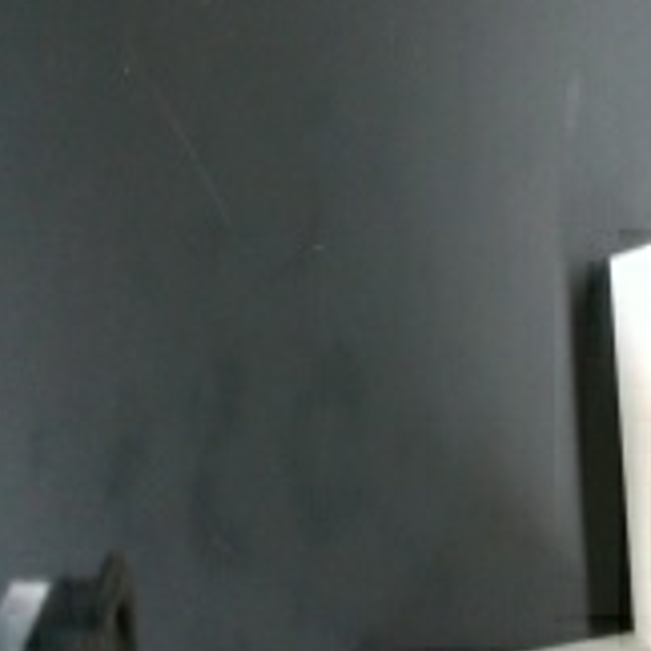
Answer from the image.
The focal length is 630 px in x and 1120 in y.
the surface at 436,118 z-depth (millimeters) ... 247
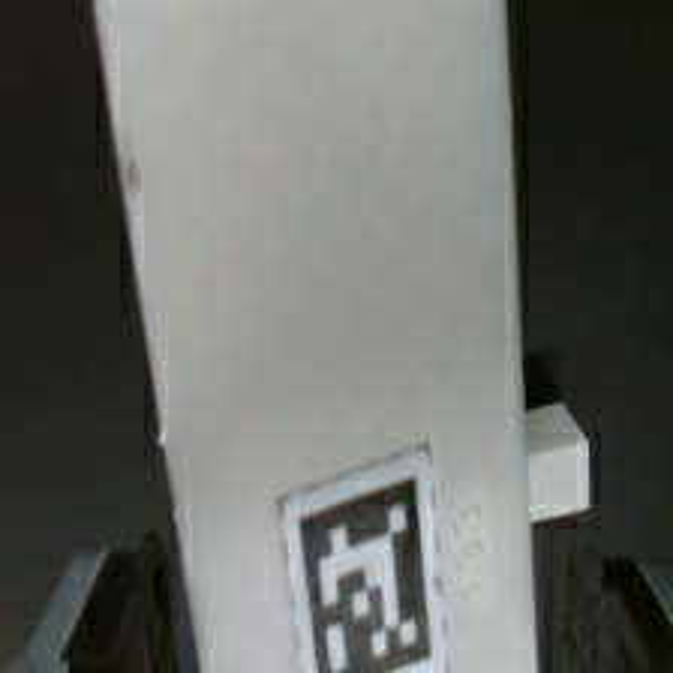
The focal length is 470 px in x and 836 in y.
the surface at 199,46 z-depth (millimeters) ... 69
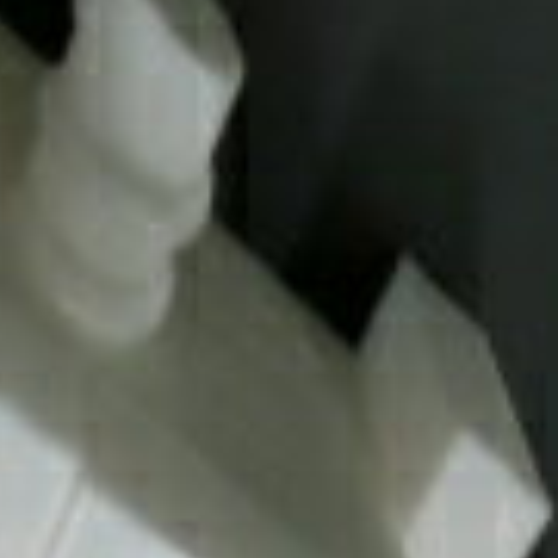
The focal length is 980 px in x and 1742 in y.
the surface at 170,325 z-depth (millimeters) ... 141
